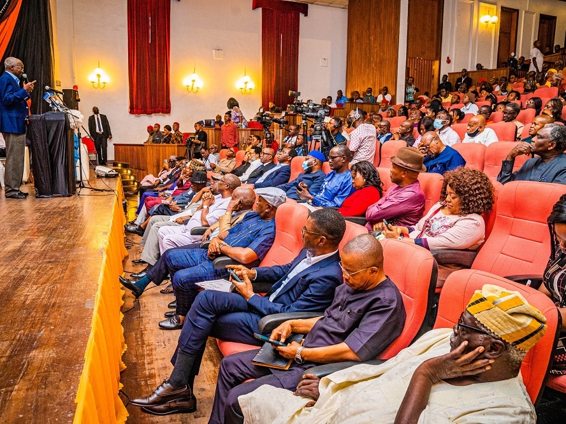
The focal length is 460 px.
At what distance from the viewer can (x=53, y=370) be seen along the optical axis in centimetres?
153

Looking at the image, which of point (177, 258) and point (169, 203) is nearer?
point (177, 258)

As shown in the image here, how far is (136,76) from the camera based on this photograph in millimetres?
11038

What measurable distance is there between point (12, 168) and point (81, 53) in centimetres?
706

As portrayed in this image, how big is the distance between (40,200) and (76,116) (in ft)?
5.47

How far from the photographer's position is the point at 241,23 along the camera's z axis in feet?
39.2

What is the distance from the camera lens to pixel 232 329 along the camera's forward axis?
207 cm

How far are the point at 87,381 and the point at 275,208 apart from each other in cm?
174

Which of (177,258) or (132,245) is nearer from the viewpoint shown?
(177,258)

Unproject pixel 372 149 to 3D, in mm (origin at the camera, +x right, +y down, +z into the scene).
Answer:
(899, -623, 4606)

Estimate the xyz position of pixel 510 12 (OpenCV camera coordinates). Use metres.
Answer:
(6.29, -5.51, 12.63)

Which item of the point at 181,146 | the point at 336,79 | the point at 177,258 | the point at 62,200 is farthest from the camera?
the point at 336,79

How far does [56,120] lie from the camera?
4.51 m

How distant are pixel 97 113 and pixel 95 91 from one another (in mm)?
879

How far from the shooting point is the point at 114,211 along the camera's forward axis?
4142 millimetres

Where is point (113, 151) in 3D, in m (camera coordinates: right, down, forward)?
(-4.03, -1.45, 11.00)

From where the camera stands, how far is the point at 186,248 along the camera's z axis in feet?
11.1

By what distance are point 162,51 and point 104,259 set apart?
31.6ft

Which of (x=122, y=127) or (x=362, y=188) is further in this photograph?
(x=122, y=127)

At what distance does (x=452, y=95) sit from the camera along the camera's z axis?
356 inches

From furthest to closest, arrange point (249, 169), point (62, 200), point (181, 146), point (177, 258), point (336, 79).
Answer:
point (336, 79), point (181, 146), point (249, 169), point (62, 200), point (177, 258)

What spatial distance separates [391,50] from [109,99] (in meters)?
6.94

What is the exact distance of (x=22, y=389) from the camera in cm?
142
